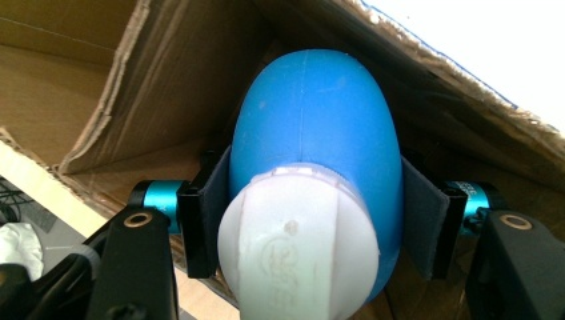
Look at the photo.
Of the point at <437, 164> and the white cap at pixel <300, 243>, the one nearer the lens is the white cap at pixel <300, 243>.
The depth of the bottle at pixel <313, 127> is 8.5 cm.
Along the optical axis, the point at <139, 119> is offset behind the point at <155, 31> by 2.3 cm.
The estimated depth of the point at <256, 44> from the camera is 20.0 cm.
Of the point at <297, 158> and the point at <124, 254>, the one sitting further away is the point at <297, 158>.
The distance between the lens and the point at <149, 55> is 10.2 cm.
